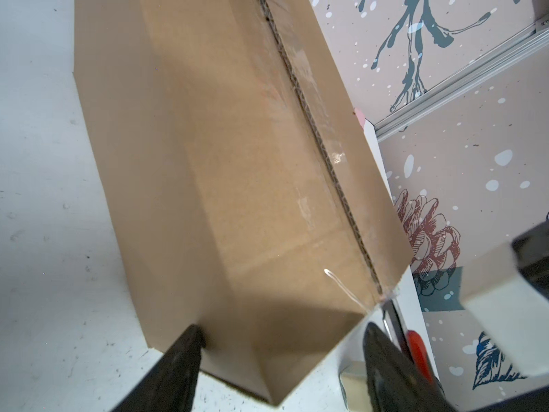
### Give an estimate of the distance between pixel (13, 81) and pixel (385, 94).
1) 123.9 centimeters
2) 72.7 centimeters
2

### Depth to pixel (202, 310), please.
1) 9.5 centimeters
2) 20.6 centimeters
1

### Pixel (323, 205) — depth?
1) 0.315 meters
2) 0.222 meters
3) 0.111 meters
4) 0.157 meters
3

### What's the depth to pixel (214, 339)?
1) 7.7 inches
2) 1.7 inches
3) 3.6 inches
3

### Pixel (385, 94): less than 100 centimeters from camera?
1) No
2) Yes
2

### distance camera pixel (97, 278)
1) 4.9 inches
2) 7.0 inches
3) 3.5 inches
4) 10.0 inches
2

